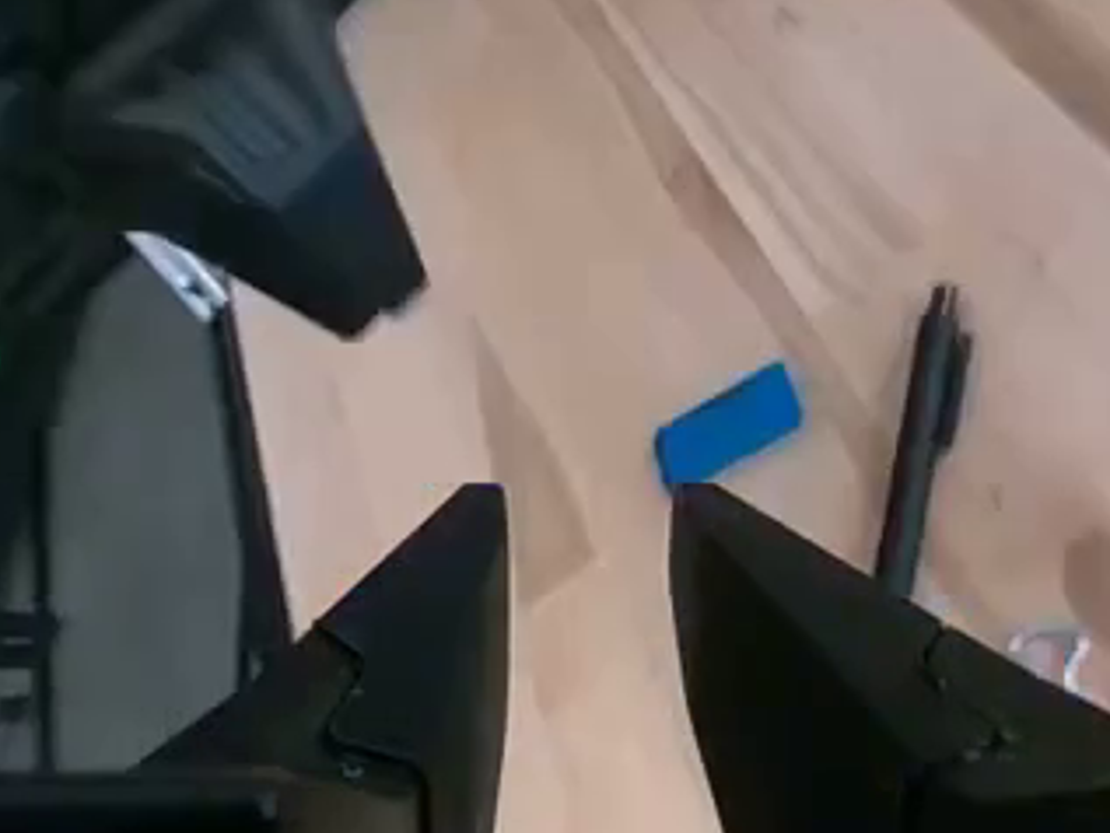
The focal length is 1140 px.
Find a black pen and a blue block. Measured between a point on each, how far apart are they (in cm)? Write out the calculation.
Black pen: at (940, 341), depth ≈ 29.2 cm
Blue block: at (751, 414), depth ≈ 32.4 cm
Difference in the image plane ≈ 4.7 cm
Depth difference = 32.4 − 29.2 = 3.2 cm
Distance = √(difference in the image plane² + depth difference²) = √(4.7² + 3.2²) = 5.7 cm
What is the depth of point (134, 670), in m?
1.99
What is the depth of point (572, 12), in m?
0.46
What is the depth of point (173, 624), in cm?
197.0
